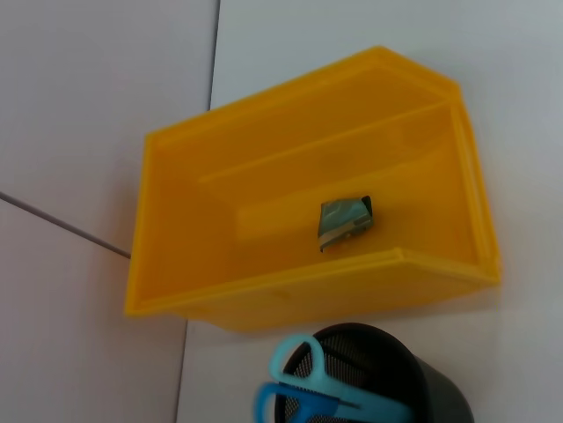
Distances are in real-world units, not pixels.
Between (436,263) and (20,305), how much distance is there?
246 millimetres

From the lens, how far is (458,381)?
338 millimetres

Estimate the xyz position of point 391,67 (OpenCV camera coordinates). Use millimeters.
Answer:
(69, -87, 320)

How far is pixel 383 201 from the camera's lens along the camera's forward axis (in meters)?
0.409

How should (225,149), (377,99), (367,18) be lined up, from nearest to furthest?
(377,99) → (225,149) → (367,18)

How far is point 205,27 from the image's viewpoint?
59.6 centimetres

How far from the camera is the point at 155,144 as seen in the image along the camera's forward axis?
385 mm

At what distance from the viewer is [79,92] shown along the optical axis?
41.1 cm

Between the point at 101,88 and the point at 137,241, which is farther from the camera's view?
the point at 101,88

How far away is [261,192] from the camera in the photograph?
17.35 inches

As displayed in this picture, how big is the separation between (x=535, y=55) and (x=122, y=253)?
1.127 ft

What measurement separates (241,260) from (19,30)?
0.235 metres

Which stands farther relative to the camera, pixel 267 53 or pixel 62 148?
pixel 267 53

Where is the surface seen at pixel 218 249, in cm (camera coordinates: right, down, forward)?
(-4.6, 2.9, 43.0)

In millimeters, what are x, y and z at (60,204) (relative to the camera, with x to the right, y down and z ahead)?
(-148, -6, 372)

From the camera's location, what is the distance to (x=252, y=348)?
1.374ft

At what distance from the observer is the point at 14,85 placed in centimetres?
36.0

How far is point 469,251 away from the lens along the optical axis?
35.7 centimetres

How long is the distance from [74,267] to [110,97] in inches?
5.87

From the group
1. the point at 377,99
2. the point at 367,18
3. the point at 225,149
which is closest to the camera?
the point at 377,99

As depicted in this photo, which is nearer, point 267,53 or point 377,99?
point 377,99

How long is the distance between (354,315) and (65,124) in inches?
9.86

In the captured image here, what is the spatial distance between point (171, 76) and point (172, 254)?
22.2 cm
